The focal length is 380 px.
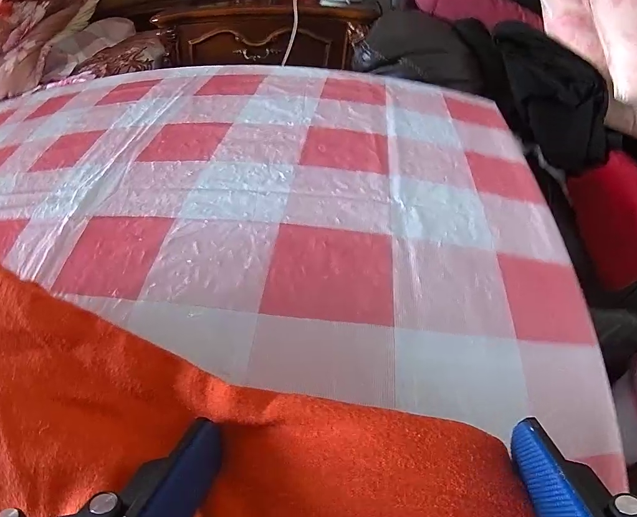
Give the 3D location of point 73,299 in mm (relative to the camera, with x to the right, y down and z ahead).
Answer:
(-120, 14, 162)

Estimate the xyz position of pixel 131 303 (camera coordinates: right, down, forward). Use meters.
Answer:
(-0.085, 0.017, 0.161)

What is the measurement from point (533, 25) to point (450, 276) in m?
0.816

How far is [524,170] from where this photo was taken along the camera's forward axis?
26.5 centimetres

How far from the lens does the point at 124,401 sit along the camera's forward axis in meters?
0.123

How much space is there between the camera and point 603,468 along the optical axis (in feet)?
0.365

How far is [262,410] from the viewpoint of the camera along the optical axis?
12.4 cm

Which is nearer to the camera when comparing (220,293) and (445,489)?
(445,489)

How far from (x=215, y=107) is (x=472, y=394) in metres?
0.286

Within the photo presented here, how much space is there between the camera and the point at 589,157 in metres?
0.435

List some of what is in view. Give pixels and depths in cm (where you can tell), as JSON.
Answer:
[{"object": "pants", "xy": [54, 395]}, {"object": "wooden nightstand", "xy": [267, 35], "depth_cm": 86.0}, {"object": "checked cloth", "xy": [303, 189], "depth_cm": 22.1}]

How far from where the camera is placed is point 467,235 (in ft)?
0.664

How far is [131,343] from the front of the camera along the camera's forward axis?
13.6 centimetres

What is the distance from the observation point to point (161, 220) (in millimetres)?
201

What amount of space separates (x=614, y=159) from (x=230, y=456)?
0.576m

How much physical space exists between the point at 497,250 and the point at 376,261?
0.070 metres

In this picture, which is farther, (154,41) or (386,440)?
(154,41)

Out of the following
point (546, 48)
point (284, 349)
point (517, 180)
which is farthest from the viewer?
point (546, 48)
